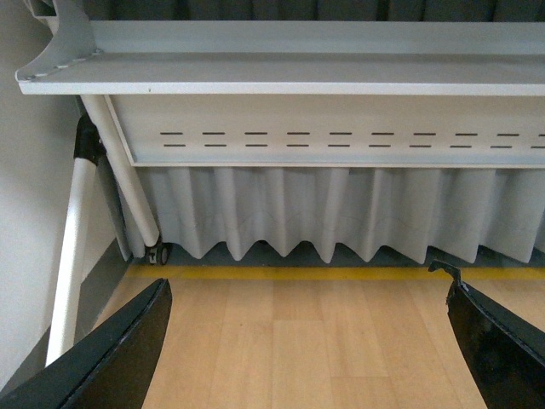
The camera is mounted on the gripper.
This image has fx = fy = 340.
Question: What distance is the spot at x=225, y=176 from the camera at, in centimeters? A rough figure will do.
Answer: 80cm, roughly.

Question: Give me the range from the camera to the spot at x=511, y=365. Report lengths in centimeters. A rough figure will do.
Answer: It's 8cm away.

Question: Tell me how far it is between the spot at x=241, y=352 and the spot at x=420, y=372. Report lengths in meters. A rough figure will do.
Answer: It comes to 0.36m.

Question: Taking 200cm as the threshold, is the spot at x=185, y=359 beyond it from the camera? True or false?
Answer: False

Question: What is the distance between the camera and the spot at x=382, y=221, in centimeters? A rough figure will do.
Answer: Its depth is about 91cm.

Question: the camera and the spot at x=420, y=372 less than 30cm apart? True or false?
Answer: False

